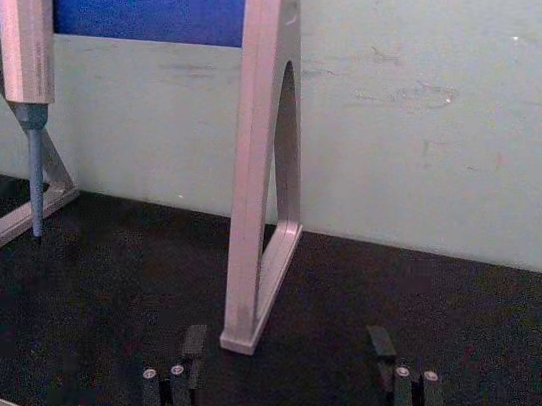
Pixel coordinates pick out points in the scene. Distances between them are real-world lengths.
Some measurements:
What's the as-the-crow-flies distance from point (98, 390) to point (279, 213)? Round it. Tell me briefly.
The straight-line distance between point (98, 390) and point (279, 213) is 22 centimetres.

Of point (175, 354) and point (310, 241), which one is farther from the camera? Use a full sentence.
Given point (310, 241) and point (175, 354), the farther one from the lens is point (310, 241).

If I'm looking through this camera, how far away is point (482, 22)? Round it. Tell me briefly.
The picture puts point (482, 22) at a depth of 30 centimetres.

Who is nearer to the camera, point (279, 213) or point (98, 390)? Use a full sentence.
In the comparison between point (279, 213) and point (98, 390), the closer to the camera is point (98, 390).

